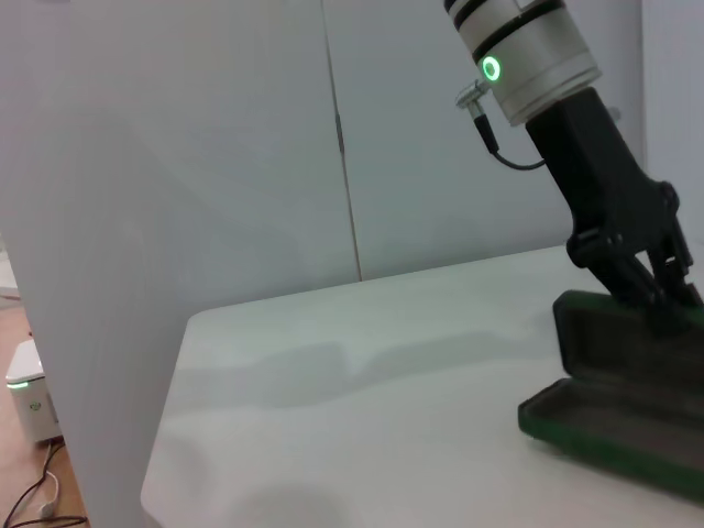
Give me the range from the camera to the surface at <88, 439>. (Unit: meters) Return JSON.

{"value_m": 0.807}

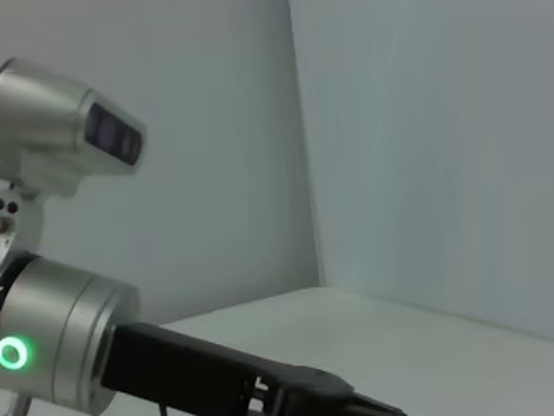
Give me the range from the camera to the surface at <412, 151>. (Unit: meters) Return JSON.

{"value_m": 0.785}

